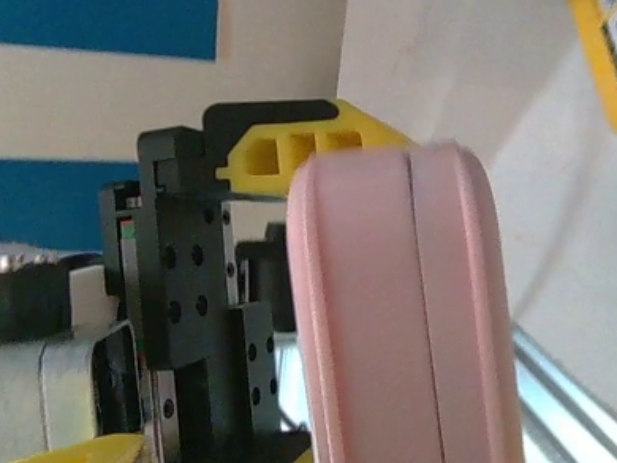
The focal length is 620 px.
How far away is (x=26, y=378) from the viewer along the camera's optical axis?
12.6cm

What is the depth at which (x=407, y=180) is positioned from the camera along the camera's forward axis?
8.8 cm

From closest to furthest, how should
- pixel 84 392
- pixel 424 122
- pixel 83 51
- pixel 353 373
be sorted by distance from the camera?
1. pixel 353 373
2. pixel 84 392
3. pixel 424 122
4. pixel 83 51

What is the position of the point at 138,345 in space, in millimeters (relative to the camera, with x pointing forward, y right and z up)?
(187, -49, -33)

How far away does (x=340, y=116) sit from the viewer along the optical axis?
0.18 meters

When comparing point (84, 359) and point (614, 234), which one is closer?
point (84, 359)

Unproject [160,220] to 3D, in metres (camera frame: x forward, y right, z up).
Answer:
(0.186, -0.042, 0.003)

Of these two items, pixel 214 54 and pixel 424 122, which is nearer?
pixel 424 122

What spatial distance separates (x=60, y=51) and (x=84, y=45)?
0.03 meters

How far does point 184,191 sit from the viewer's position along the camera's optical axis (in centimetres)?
18.3

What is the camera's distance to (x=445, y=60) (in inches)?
18.65

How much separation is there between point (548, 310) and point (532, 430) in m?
0.08

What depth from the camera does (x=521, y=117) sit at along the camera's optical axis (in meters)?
0.38

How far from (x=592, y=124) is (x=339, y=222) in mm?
279

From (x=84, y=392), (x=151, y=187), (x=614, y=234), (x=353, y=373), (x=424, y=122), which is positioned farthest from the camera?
(x=424, y=122)

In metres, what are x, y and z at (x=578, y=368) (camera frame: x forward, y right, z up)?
(0.332, 0.151, -0.077)

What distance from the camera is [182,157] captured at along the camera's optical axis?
7.21 inches

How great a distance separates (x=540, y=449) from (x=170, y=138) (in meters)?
0.30

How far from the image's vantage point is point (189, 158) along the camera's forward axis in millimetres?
183

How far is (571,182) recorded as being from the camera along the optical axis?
0.34m

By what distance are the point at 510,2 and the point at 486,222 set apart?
1.159 ft

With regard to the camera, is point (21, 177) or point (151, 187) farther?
point (21, 177)
